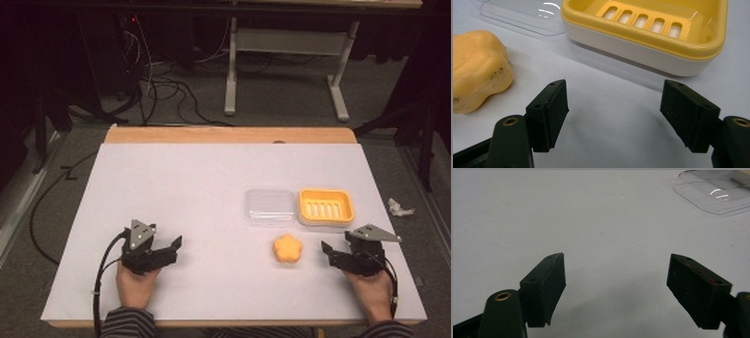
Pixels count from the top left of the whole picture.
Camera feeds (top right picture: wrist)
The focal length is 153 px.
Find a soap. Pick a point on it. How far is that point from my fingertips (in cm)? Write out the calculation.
Where the fingertips would meet: pixel (613, 92), depth: about 11.2 cm
Soap: pixel (477, 70), depth: about 9.8 cm
Forward = object depth - fingertip depth = 9.8 - 11.2 = -1.4 cm
Right of the fingertips: about -8.9 cm
Down from the fingertips: about -1.5 cm
Straight-line distance = sqrt(forward^2 + right^2 + down^2) = sqrt((-1.4)^2 + (-8.9)^2 + (-1.5)^2) = 9.1 cm
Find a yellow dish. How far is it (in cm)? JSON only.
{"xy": [649, 31], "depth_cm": 10.5}
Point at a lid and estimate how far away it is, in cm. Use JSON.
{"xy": [522, 13], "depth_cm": 18.4}
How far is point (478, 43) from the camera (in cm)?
10.8
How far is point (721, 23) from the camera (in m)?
0.111
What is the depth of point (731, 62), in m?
0.137
